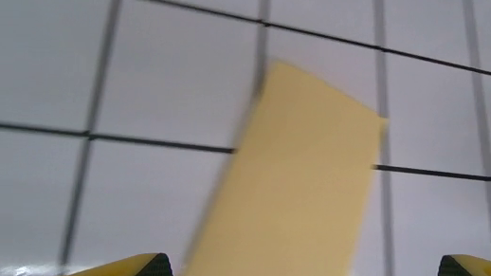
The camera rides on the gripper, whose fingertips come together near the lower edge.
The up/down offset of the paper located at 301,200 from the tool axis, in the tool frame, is 0.079 meters down.
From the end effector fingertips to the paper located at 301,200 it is 0.158 meters.
